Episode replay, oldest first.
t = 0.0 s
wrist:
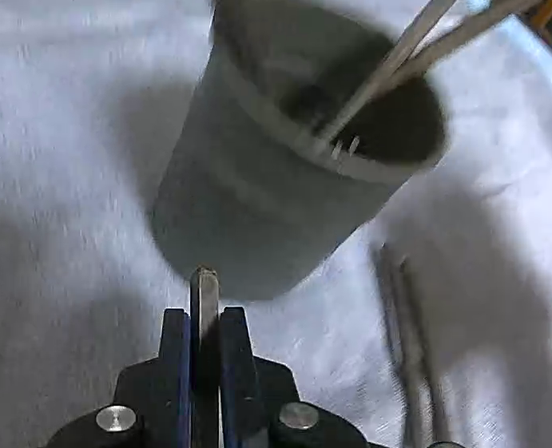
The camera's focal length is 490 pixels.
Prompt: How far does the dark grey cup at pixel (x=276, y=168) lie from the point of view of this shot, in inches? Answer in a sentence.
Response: From the viewpoint of this photo, the dark grey cup at pixel (x=276, y=168) is 4.9 in away.

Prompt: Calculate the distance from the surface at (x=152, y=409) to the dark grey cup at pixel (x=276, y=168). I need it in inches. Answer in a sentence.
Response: In the real scene, the surface at (x=152, y=409) and the dark grey cup at pixel (x=276, y=168) are separated by 2.6 in, point to point.

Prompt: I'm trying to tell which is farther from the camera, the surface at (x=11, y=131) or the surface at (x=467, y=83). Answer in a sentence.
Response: Comparing the surface at (x=467, y=83) and the surface at (x=11, y=131), the more distant object is the surface at (x=467, y=83).

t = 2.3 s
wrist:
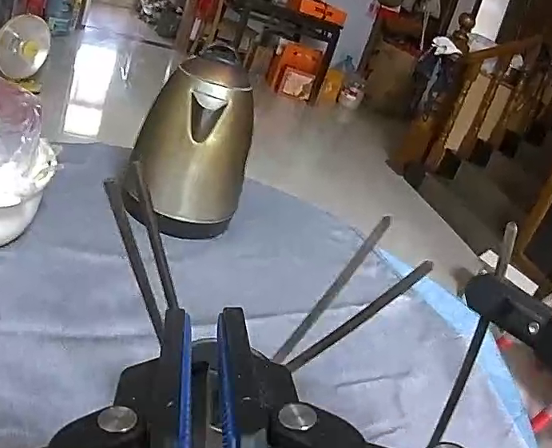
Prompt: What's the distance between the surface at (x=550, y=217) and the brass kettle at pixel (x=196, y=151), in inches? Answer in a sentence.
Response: The surface at (x=550, y=217) and the brass kettle at pixel (x=196, y=151) sit about 92.7 in from each other.

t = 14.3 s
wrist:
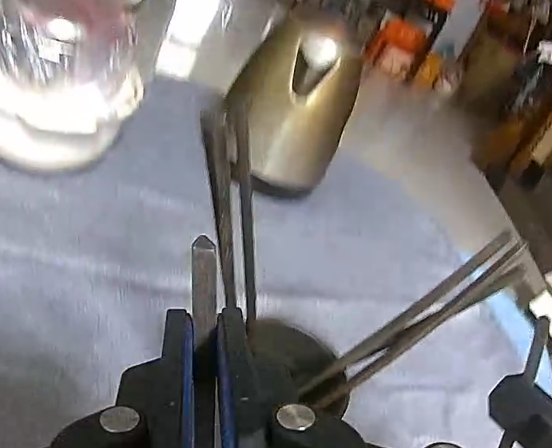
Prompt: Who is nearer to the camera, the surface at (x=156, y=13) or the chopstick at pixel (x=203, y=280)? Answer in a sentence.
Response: Checking the surface at (x=156, y=13) against the chopstick at pixel (x=203, y=280), the one with less depth is the chopstick at pixel (x=203, y=280).

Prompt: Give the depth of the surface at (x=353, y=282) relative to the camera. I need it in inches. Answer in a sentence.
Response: The distance between the lens and the surface at (x=353, y=282) is 21.1 in.

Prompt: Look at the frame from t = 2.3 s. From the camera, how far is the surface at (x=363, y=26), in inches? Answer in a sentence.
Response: The z-distance from the camera to the surface at (x=363, y=26) is 190.6 in.

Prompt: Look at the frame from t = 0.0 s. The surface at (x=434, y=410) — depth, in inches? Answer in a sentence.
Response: The distance between the lens and the surface at (x=434, y=410) is 8.2 in.

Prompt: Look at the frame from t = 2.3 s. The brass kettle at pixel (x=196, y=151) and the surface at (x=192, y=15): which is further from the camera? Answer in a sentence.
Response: Of the brass kettle at pixel (x=196, y=151) and the surface at (x=192, y=15), the more remote from the camera is the surface at (x=192, y=15).

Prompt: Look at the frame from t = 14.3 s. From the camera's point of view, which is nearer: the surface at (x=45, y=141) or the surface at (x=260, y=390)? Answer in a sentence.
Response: The nearer to the camera, of the surface at (x=45, y=141) and the surface at (x=260, y=390), is the surface at (x=260, y=390).

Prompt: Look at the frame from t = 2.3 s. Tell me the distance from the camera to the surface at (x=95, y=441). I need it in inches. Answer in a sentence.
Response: From the lens, the surface at (x=95, y=441) is about 3.0 in away.

